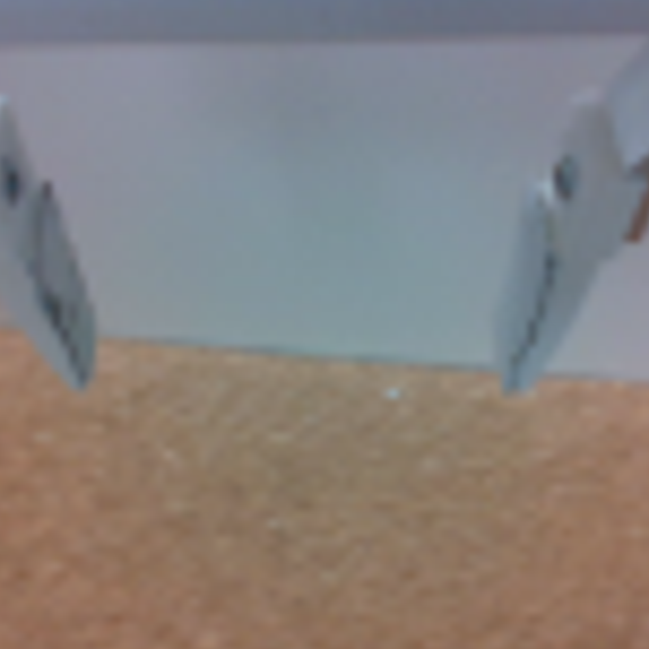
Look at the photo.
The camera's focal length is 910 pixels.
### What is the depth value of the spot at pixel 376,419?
45.1 cm

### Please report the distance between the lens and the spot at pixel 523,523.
41.1 cm

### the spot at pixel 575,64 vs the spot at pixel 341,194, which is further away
The spot at pixel 341,194

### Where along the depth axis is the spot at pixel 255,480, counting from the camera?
42.9 cm

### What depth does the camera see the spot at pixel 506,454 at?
43.7 cm

